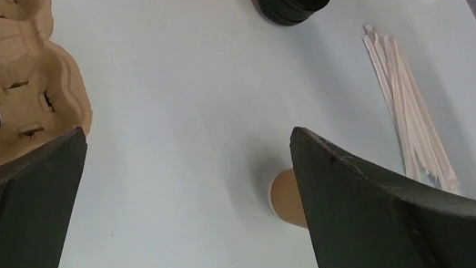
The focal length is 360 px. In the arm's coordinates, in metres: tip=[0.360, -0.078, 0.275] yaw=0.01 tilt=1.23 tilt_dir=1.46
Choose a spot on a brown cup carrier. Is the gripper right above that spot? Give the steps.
Brown cup carrier: pixel (12, 92)
Spot straight below the gripper: (114, 186)
Offset right in the picture ≈ -0.103 m
Offset up in the picture ≈ 0.074 m
Picture right, in the arm's axes = (cos(yaw), sin(yaw)) = (cos(0.01), sin(0.01)) = (1.000, 0.010)
Picture up, in the arm's axes = (-sin(yaw), cos(yaw)) = (-0.010, 1.000)
Move = offset right * picture right + offset up * picture up = -0.103 * (1.000, 0.010) + 0.074 * (-0.010, 1.000) = (-0.104, 0.073) m
Target = tip + move = (0.360, -0.078) + (-0.104, 0.073) = (0.256, -0.005) m
Distance to move = sqrt((-0.104)^2 + 0.073^2) = 0.127 m
Lined up (within 0.02 m)? 0.127 >= 0.02, so no
